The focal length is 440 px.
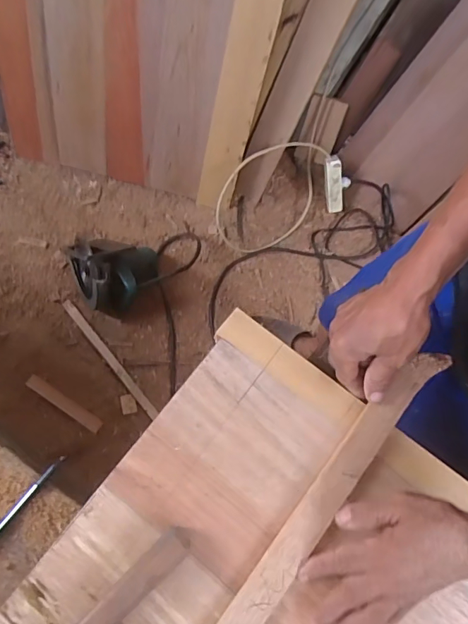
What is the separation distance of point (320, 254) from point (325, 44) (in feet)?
1.693

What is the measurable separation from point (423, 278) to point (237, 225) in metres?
0.907

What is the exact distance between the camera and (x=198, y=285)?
120.4 cm

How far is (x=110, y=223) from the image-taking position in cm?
120.5

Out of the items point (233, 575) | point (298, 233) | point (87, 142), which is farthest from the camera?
point (298, 233)

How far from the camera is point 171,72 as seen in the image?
103.8cm

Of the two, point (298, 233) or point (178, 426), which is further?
point (298, 233)

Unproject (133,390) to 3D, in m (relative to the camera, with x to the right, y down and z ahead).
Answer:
(-0.256, 0.198, 1.092)

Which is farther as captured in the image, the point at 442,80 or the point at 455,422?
the point at 442,80

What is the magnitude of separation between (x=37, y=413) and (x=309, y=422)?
0.791 m

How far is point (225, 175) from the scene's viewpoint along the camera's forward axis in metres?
1.210

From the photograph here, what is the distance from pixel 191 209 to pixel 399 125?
60.1 centimetres

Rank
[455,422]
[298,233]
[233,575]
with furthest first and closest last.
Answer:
[298,233], [455,422], [233,575]

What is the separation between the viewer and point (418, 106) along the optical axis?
1232 mm

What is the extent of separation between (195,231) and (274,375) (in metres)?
0.848

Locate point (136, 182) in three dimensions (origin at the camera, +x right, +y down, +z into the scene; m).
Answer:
(-0.283, -0.370, 1.266)

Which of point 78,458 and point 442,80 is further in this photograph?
point 442,80

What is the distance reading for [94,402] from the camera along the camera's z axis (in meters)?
1.080

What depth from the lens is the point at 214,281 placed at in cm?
122.4

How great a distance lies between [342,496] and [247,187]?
944mm

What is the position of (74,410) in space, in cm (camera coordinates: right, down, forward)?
(-39.9, 24.5, 106.5)

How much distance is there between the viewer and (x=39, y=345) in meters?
1.088

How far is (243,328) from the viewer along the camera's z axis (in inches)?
19.90
